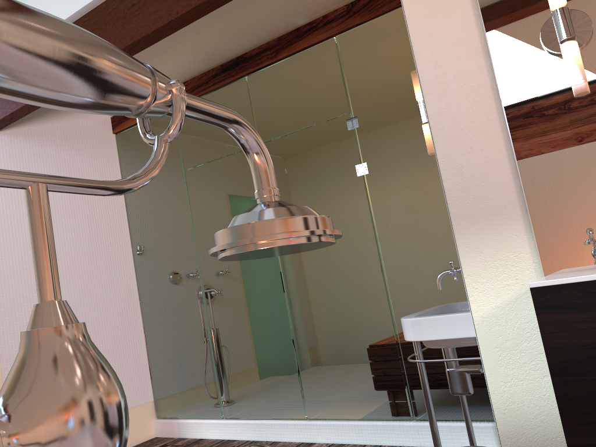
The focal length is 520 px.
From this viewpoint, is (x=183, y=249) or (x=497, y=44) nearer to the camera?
(x=497, y=44)

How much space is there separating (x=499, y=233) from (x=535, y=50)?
1.78 ft

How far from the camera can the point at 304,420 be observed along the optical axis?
3.20 m

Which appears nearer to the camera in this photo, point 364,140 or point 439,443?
point 439,443

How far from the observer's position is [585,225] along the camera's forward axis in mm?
1423

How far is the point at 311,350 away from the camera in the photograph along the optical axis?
3.15 meters

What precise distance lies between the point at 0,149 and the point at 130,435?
2.15 metres

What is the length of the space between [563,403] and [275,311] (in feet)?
7.46

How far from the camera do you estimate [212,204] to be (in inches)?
141

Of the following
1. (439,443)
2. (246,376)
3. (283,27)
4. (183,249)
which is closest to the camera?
(439,443)

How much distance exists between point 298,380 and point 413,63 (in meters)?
1.98

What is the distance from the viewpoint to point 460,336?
178 cm

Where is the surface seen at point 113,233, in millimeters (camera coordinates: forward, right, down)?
(3909, -1396, -79)

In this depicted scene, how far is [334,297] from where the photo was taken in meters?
3.05

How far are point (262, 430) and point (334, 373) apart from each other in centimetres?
69

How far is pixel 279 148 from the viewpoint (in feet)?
10.7

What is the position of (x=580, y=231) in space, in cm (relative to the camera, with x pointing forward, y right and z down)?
(143, 78, -4)

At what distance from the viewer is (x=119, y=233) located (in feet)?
13.0

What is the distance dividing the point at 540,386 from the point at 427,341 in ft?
1.55

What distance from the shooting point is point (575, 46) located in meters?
1.38

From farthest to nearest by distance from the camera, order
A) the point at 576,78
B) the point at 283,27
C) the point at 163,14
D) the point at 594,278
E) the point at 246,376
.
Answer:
the point at 246,376 → the point at 283,27 → the point at 163,14 → the point at 576,78 → the point at 594,278

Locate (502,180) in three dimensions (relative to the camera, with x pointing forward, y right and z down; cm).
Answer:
(156, 62, -19)
